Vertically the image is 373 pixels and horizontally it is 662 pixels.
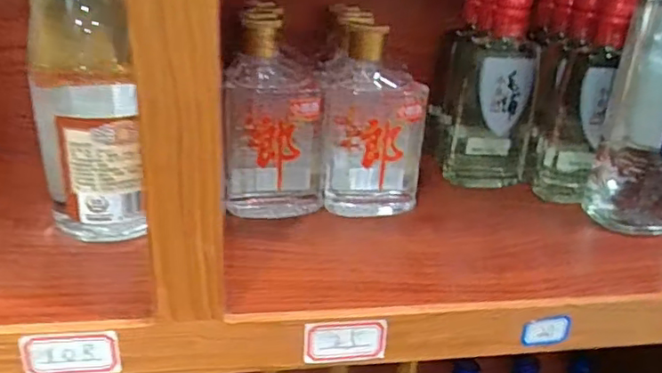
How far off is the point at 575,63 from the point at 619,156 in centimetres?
7.4

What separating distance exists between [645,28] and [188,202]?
12.01 inches

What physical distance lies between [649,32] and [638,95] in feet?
0.13

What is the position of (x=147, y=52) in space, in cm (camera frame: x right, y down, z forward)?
(-7.2, -5.3, 21.7)

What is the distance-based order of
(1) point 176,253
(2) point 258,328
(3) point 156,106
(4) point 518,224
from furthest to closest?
1. (4) point 518,224
2. (2) point 258,328
3. (1) point 176,253
4. (3) point 156,106

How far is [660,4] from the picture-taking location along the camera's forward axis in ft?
1.14

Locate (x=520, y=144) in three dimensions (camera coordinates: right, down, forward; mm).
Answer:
(157, -35, 457)

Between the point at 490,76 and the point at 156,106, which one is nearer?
the point at 156,106

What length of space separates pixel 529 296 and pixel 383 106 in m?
0.16

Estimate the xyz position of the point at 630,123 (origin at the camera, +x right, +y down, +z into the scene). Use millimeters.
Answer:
(199, -42, 368)

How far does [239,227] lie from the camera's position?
36.1 cm

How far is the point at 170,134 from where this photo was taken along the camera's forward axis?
0.23 meters

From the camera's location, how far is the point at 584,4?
16.22 inches

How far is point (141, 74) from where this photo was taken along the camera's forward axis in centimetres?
21.9

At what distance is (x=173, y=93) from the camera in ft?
0.74

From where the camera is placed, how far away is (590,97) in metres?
0.40

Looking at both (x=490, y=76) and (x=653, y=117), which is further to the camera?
(x=490, y=76)

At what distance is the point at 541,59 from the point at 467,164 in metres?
0.10

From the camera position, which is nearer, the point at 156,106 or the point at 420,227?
the point at 156,106

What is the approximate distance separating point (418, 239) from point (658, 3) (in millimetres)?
212

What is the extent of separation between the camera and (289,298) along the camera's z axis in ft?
0.97

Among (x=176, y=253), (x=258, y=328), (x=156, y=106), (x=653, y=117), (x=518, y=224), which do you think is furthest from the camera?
(x=518, y=224)

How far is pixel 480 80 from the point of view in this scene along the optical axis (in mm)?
418
